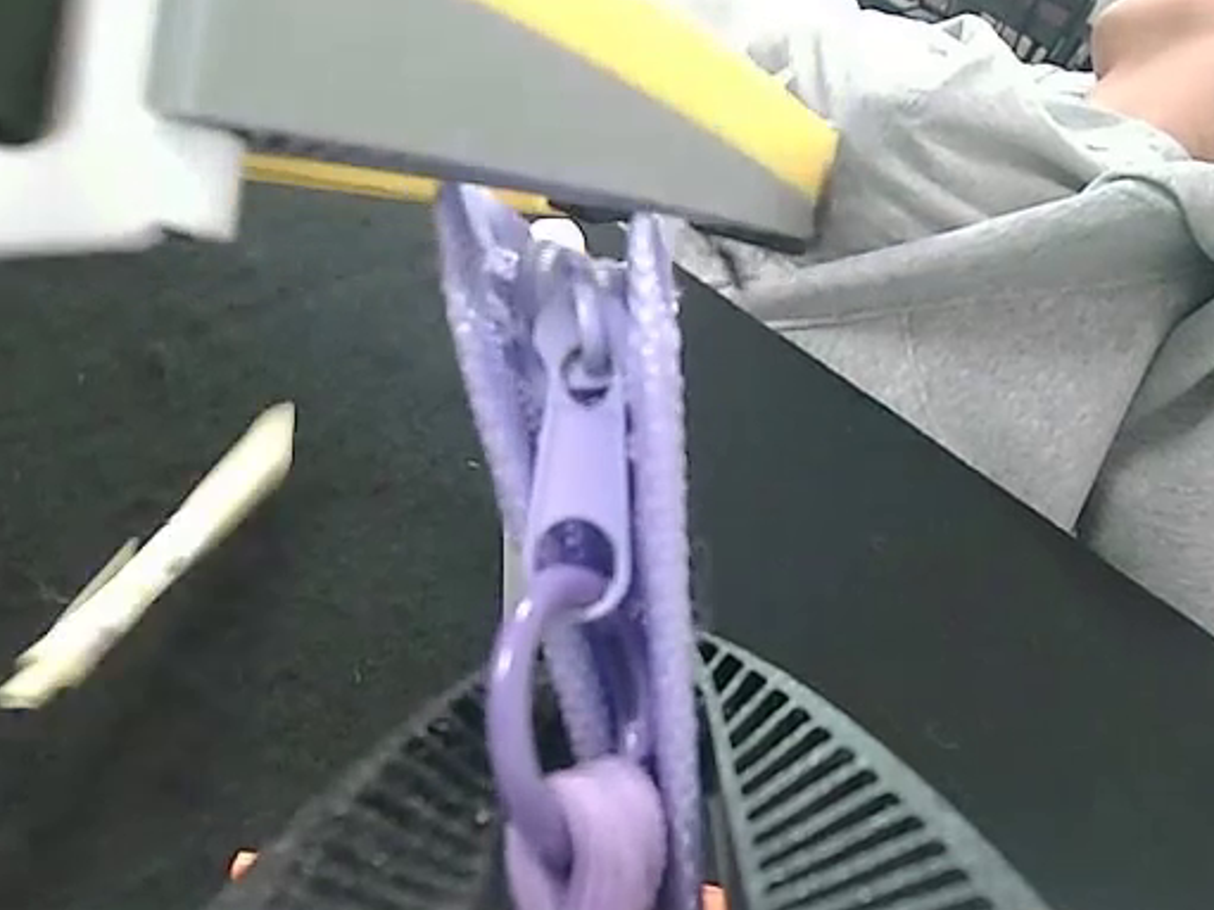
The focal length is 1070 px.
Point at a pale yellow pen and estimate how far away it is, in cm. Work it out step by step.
Pixel: (150, 564)
Opposite edges: (7, 708), (293, 427)
Span in pixels = √((293 - 7)² + (708 - 427)²) = 401 px
Physical span ≈ 12.9 cm
Distance = focal length × physical span / span in pixels = 1070 × 12.9 / 401 = 34.4 cm
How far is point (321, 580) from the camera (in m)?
0.339
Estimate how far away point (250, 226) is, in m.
0.456
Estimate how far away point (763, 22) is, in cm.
59.0
